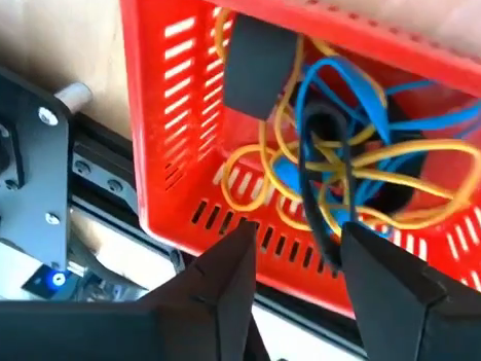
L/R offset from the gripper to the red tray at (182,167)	Left by 5 centimeters
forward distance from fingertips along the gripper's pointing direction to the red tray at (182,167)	5 centimeters
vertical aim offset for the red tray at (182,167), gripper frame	Up by 1 centimeter
